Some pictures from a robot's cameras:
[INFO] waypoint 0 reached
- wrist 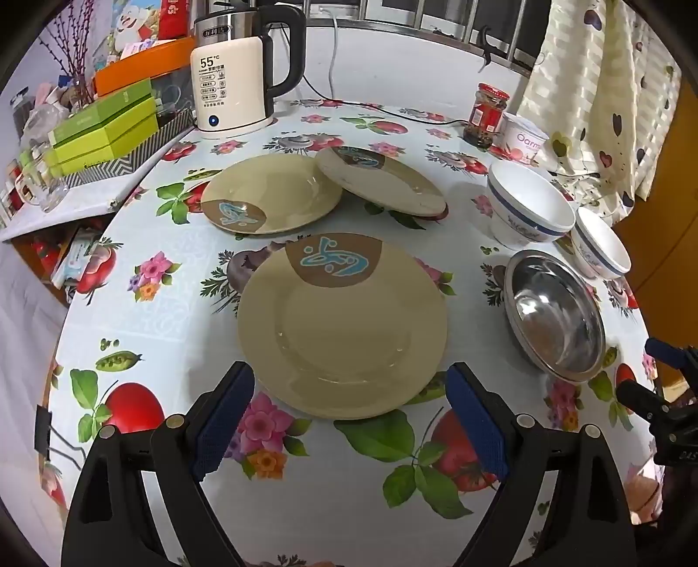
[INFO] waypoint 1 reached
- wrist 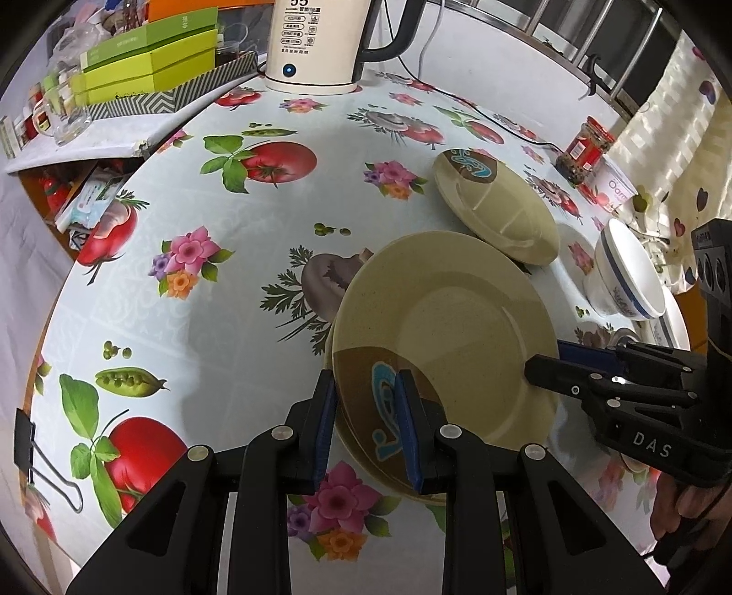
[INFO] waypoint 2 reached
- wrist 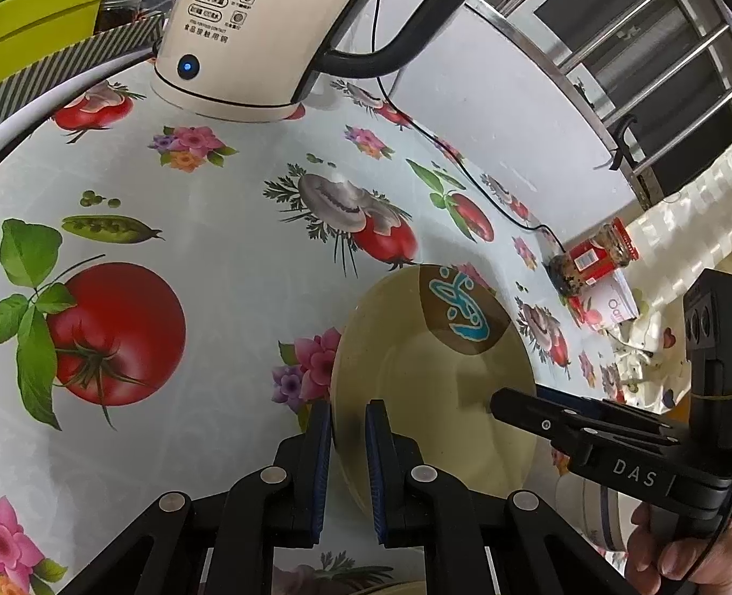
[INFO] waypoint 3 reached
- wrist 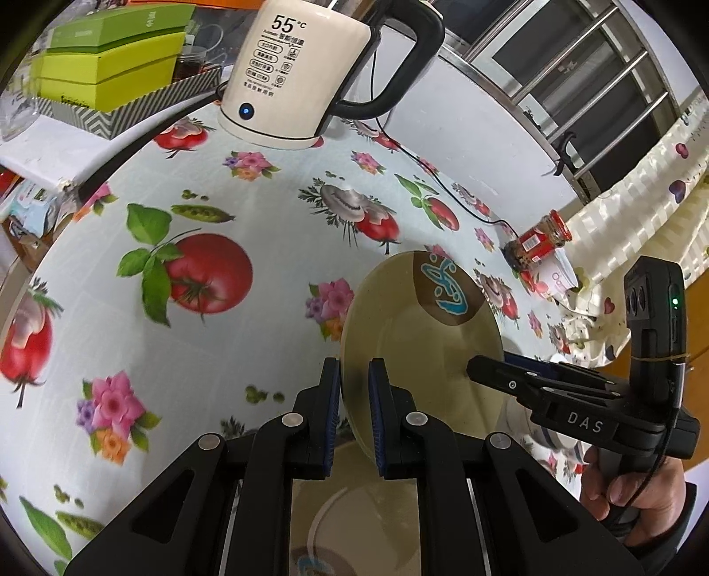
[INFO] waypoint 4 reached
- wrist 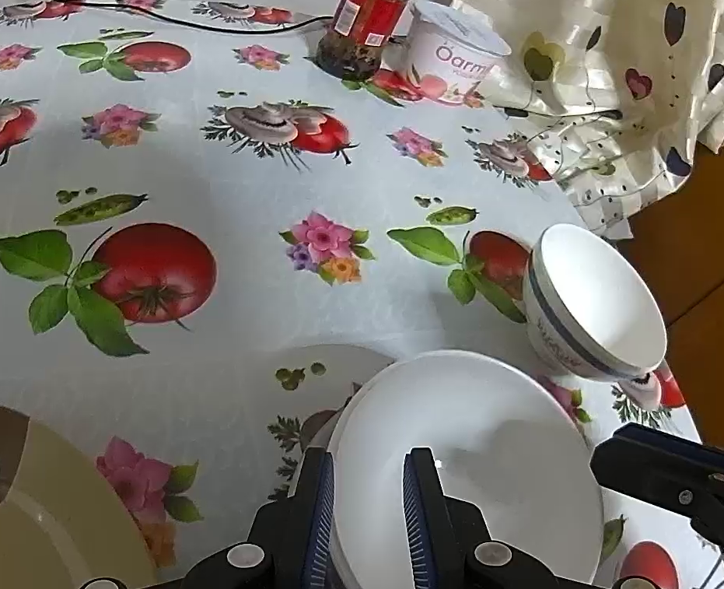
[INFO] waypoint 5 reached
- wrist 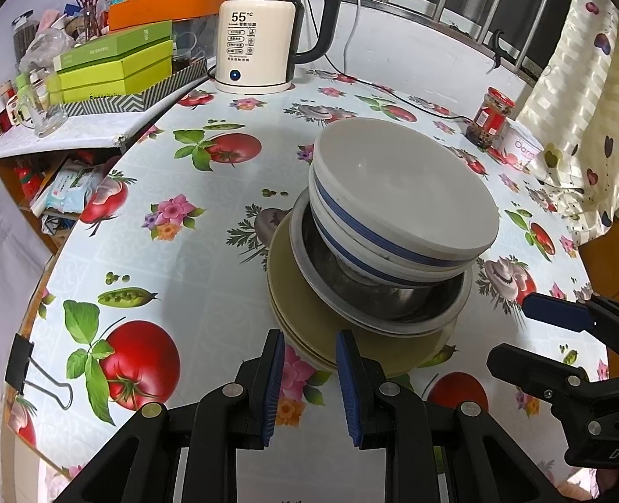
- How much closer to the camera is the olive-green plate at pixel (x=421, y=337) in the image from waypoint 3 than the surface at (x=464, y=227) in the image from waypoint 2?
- 167 mm
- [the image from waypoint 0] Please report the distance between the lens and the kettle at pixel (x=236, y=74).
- 283 mm
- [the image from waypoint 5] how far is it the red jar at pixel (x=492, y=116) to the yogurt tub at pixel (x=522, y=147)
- 106 mm
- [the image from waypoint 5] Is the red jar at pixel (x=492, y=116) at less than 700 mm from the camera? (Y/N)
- Y
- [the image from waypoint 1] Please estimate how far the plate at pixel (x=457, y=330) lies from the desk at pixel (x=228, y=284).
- 138 mm
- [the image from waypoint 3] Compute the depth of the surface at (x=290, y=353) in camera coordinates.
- 178 mm
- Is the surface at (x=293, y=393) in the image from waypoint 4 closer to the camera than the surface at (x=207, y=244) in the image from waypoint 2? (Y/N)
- N
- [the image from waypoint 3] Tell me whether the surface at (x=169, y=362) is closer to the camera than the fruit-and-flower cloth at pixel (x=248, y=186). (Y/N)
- Y
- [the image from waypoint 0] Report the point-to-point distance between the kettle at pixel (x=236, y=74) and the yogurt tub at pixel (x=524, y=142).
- 547 mm
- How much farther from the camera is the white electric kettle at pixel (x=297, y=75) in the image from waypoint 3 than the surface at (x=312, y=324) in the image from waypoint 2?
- 34 mm
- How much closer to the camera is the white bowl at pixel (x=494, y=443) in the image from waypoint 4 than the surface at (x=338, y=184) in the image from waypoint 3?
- 114 mm
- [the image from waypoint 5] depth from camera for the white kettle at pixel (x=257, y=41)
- 326 mm
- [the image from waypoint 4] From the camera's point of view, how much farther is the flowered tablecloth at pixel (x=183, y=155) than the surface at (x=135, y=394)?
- 102 mm
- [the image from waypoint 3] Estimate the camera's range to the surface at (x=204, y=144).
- 225 mm
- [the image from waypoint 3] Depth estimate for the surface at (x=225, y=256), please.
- 186 mm
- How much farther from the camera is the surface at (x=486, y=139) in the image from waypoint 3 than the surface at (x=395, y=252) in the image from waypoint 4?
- 185 mm
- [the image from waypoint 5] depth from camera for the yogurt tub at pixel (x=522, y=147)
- 418 mm
